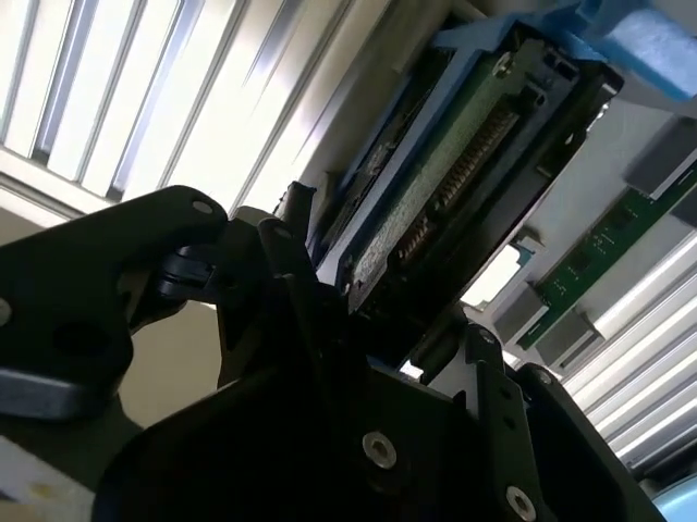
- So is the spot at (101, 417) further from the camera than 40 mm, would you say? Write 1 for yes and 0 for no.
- 1
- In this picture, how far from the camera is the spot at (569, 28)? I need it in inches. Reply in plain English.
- The depth of the spot at (569, 28) is 2.9 in.
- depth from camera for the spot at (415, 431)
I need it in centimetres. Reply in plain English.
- Seen from the camera, the spot at (415, 431) lies at a depth of 7.9 cm.
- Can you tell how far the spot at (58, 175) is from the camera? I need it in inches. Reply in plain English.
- Looking through the camera, the spot at (58, 175) is about 9.2 in away.
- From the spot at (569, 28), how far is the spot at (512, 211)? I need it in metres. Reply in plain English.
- The estimated distance from the spot at (512, 211) to the spot at (569, 28) is 0.033 m.
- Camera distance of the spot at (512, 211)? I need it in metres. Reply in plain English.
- From where the picture was taken, the spot at (512, 211) is about 0.080 m away.
